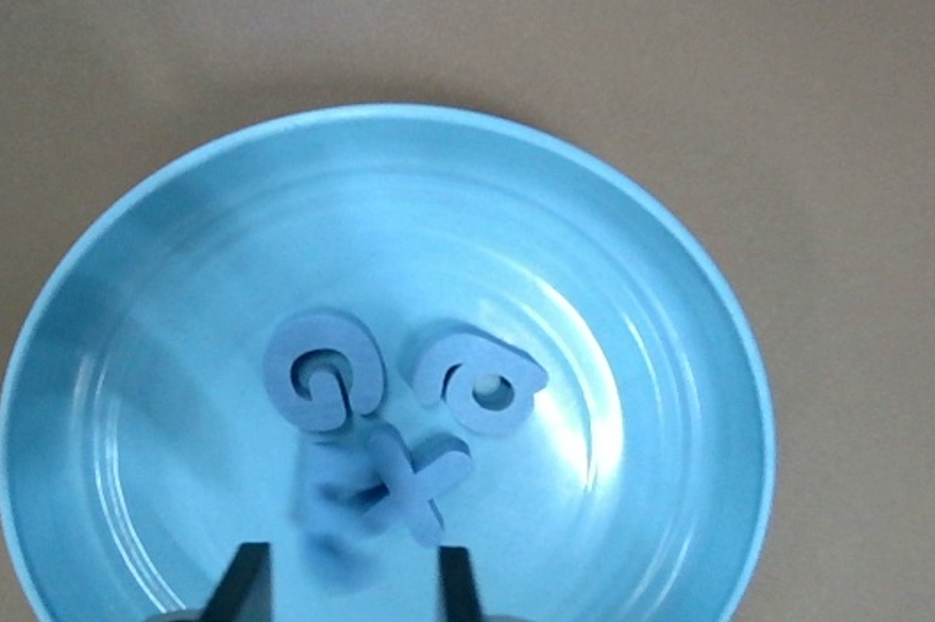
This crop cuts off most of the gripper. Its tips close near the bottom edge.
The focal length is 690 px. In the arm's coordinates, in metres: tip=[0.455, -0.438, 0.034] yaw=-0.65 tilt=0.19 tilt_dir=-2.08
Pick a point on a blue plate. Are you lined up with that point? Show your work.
Blue plate: at (612, 518)
Going straight down, the gripper lands at: (356, 529)
Gap right in the image ≈ 0.073 m
Gap up in the image ≈ 0.001 m
Image right, in the arm's axes = (cos(yaw), sin(yaw)) = (cos(-0.65), sin(-0.65)) = (0.796, -0.605)
Image up, in the arm's axes = (-sin(yaw), cos(yaw)) = (0.605, 0.796)
Move = gap right · image right + gap up · image up = 0.073 · (0.796, -0.605) + 0.001 · (0.605, 0.796) = (0.059, -0.043) m
Goal = tip + move = (0.455, -0.438) + (0.059, -0.043) = (0.514, -0.481) m
Length of the move = √(0.059² + (-0.043)²) = 0.073 m
Lined up (within 0.02 m)? 0.073 ≥ 0.02, so no
